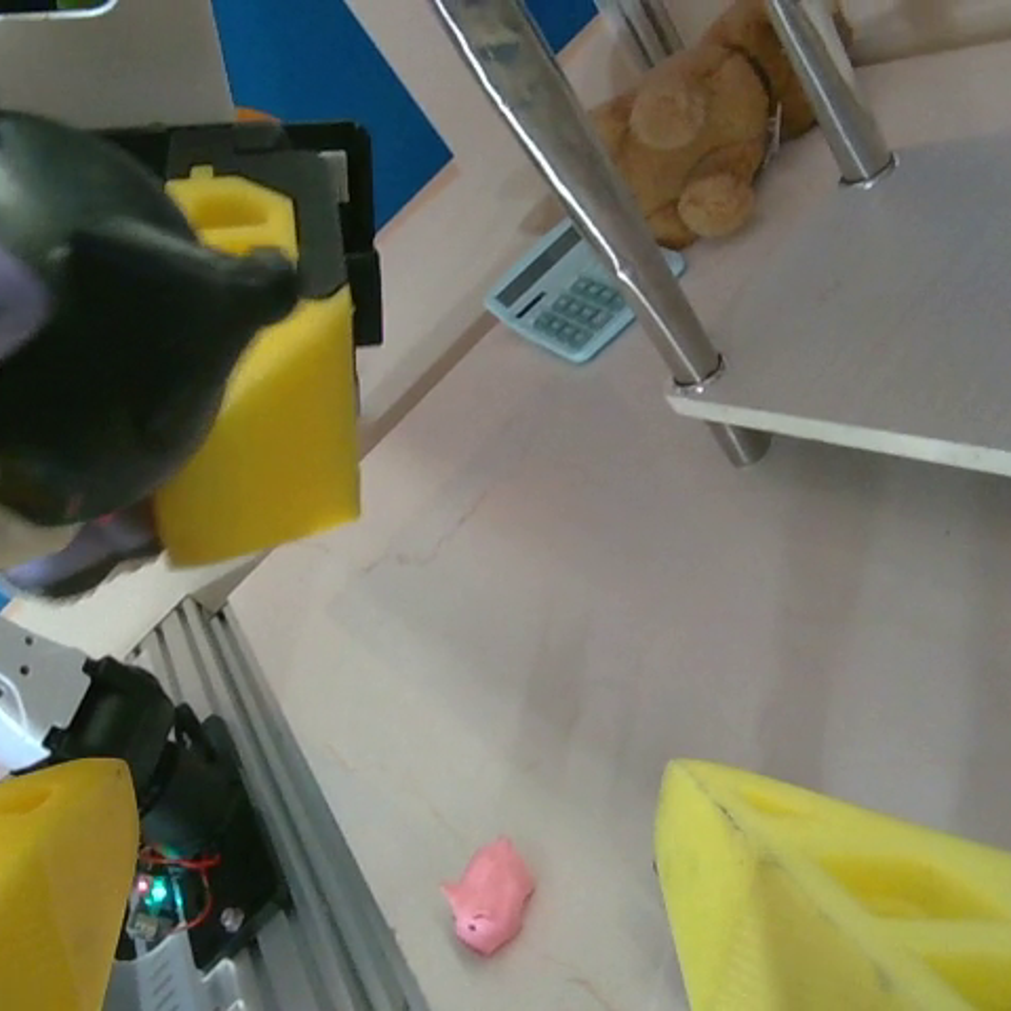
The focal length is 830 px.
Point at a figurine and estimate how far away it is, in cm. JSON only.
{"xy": [496, 889], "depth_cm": 37.0}
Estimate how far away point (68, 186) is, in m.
0.060
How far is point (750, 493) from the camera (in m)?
0.457
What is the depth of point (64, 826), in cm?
7.6
